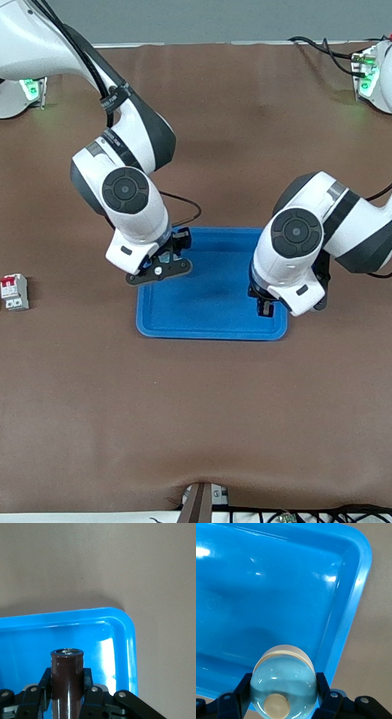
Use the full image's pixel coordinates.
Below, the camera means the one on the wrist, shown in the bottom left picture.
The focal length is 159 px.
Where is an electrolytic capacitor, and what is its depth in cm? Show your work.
Location: (66, 673)
Edges: (51, 683), (84, 683)
Apparent size = 84 − 51 = 33 px
Physical size ≈ 2.8 cm
Distance = focal length × physical size ÷ apparent size = 159 × 2.8 ÷ 33 = 13.5 cm
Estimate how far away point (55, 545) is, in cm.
22.6
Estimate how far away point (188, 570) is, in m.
0.220
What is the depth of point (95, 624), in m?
0.238
